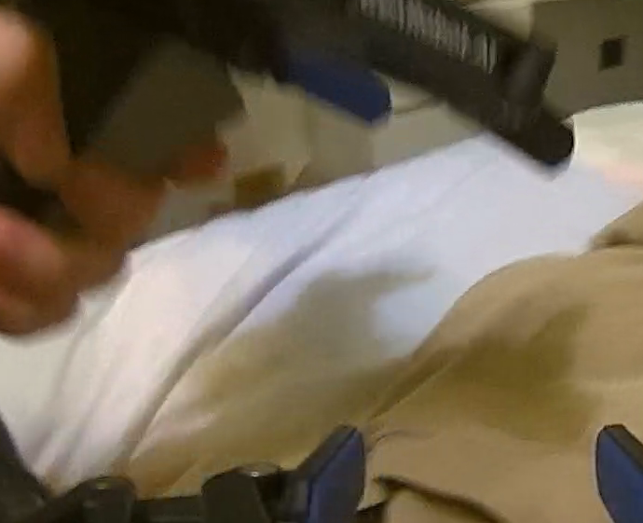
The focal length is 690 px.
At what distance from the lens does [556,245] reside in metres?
0.451

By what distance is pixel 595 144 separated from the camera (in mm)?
567

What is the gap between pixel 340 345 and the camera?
404 millimetres

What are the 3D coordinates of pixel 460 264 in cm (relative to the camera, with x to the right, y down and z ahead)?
(9.2, 0.2, 45.5)

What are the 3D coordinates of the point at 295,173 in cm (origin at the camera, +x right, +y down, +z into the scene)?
(-6.5, -21.2, 168.7)

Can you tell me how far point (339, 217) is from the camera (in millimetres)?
537

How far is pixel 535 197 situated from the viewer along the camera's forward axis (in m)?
0.513

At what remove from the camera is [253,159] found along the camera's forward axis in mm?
1626

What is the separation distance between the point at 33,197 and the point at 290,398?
218 millimetres

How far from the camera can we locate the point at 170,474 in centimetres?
33.9

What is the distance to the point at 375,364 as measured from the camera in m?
0.384

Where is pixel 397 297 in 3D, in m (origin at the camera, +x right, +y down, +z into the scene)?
(0.048, 0.023, 0.437)

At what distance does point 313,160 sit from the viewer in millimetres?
1678
